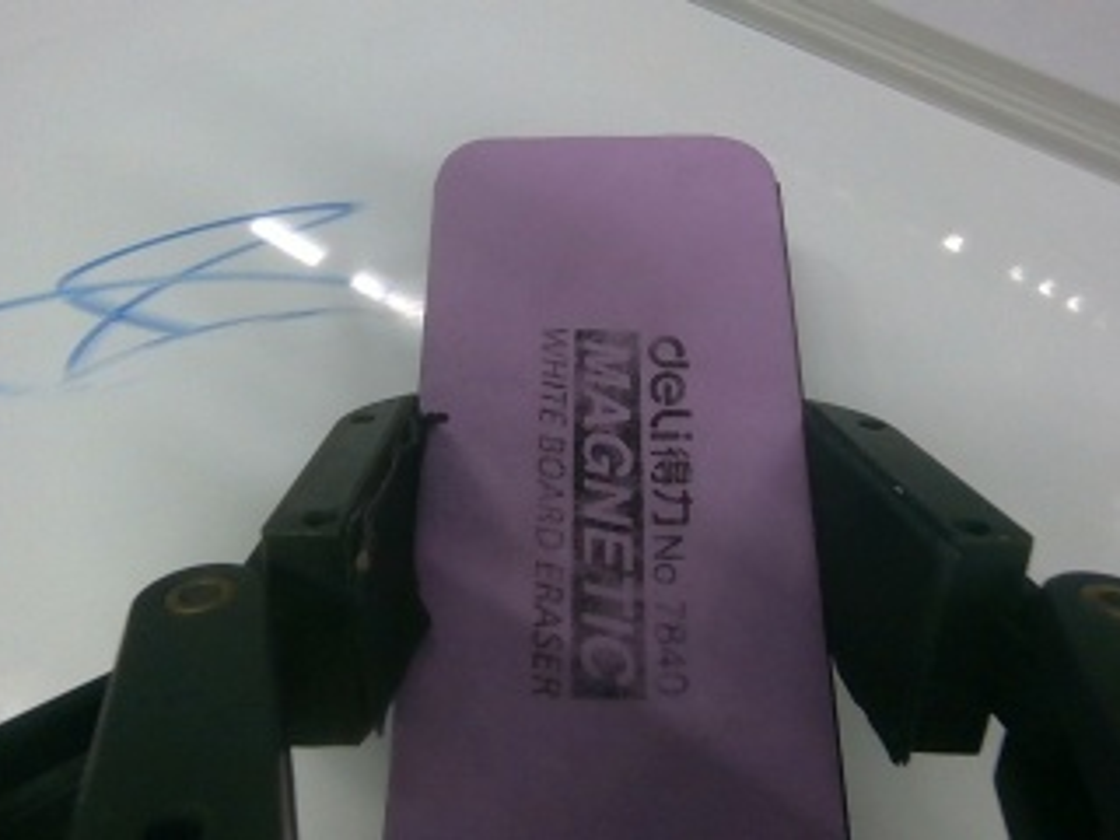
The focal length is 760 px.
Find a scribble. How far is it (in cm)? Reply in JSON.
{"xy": [106, 288], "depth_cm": 13.4}
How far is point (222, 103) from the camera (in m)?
0.148
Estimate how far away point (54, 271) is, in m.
0.134
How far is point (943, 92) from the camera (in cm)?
15.3
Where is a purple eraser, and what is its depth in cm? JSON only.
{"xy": [617, 712], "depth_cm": 7.9}
